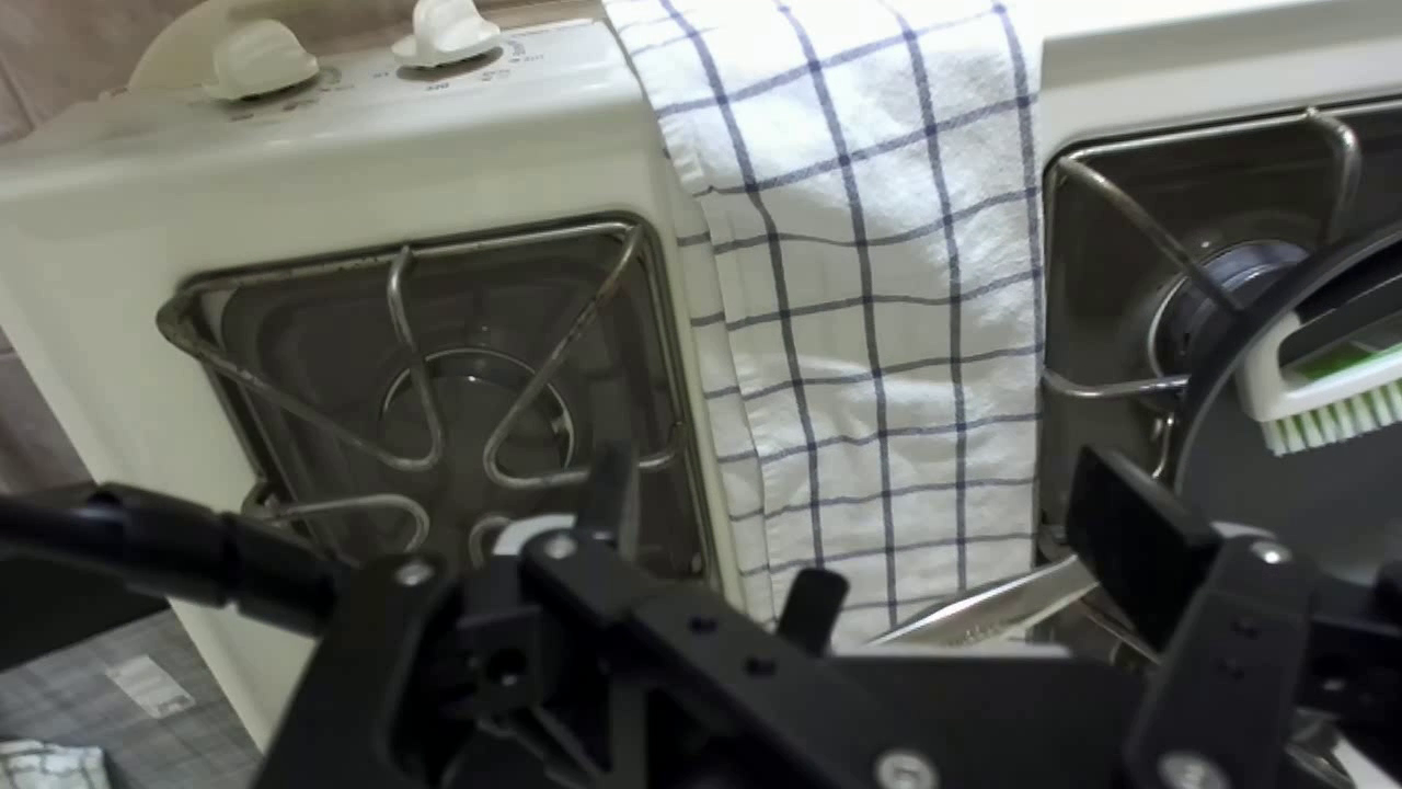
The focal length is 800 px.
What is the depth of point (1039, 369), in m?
0.38
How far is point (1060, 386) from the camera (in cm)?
37.9
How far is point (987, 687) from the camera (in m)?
0.09
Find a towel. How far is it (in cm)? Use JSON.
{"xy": [845, 107], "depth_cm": 31.7}
